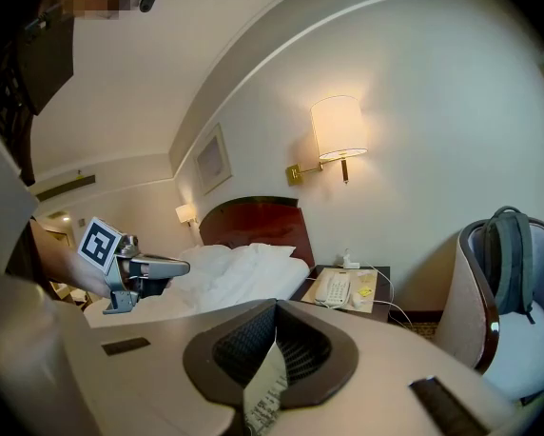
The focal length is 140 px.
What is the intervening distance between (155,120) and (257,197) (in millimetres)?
2287

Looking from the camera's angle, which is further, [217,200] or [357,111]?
[217,200]

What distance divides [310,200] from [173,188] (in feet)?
10.111

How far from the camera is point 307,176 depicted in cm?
93.9

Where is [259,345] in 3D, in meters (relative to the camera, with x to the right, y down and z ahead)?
(-0.009, 0.083, 0.074)

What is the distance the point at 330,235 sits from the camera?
0.940 meters

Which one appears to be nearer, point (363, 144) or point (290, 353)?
point (290, 353)

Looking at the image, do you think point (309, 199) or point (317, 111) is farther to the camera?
point (309, 199)

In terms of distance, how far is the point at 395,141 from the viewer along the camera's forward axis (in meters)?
0.568

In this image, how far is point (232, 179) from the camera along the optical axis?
1.445 m

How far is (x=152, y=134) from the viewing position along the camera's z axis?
6.547 ft

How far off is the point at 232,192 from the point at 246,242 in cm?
55.2

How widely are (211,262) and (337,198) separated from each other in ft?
3.857

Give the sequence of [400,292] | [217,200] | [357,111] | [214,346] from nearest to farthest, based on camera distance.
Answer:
[214,346], [357,111], [400,292], [217,200]

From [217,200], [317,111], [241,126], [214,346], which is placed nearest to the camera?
[214,346]

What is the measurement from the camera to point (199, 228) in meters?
2.381

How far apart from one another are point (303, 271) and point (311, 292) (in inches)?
9.72

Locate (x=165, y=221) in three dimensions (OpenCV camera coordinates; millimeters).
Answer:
(-2201, 46, 2616)

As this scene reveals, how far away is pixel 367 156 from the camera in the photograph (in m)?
0.682

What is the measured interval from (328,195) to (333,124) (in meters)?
0.435

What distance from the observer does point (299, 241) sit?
3.587 feet

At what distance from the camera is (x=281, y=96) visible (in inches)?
34.98

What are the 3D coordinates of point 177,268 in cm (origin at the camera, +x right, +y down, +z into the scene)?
(-17.4, 9.1, 22.8)
